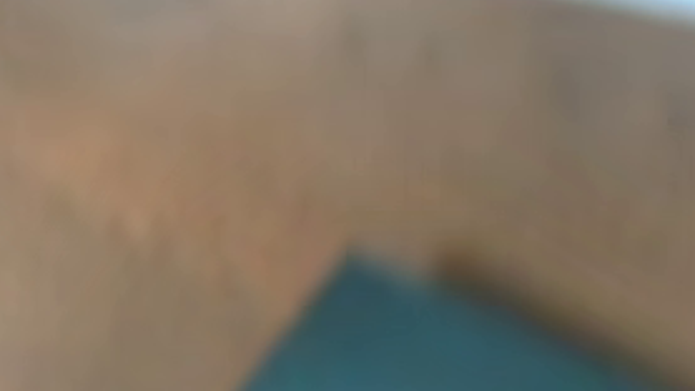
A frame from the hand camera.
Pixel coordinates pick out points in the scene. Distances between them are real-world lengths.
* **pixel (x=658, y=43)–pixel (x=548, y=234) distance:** 17.7 cm
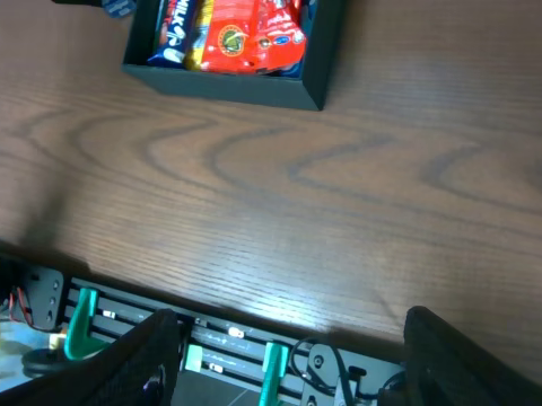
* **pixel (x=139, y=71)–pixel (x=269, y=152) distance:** 15.4 cm
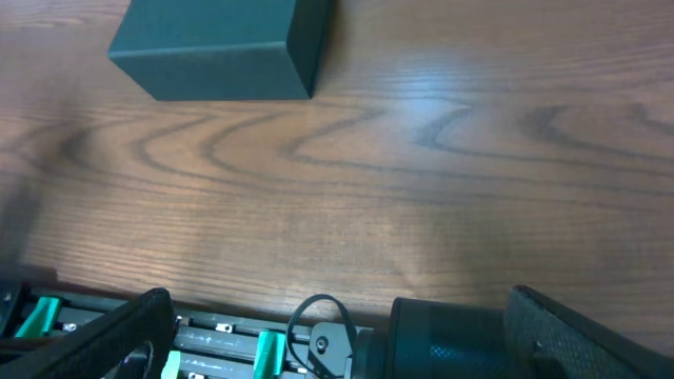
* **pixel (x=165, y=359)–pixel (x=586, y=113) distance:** 35.2 cm
